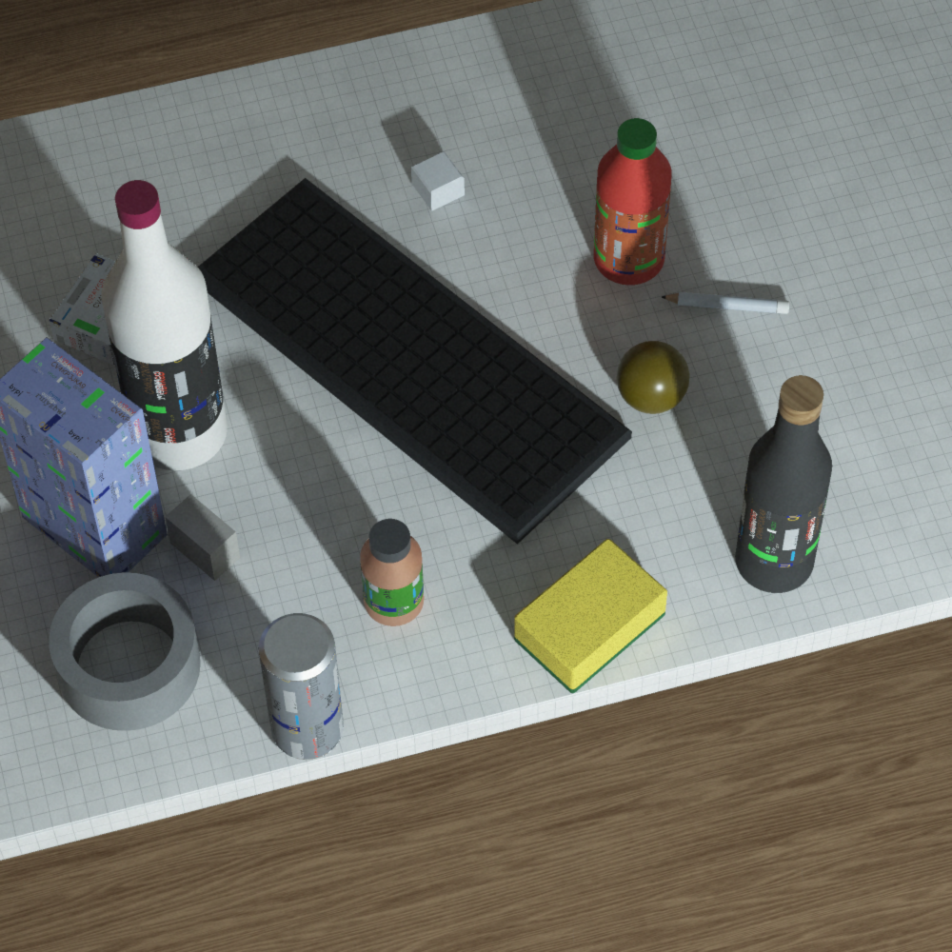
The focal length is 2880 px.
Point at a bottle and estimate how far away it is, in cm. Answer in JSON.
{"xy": [785, 493], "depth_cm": 204.2}
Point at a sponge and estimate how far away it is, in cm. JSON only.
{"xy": [590, 615], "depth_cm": 211.2}
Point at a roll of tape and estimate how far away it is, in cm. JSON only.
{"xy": [109, 610], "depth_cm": 213.4}
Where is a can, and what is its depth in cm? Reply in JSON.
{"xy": [302, 685], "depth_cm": 199.0}
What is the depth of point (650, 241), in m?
2.264
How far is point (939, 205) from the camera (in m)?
2.348
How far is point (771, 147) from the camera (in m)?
2.380
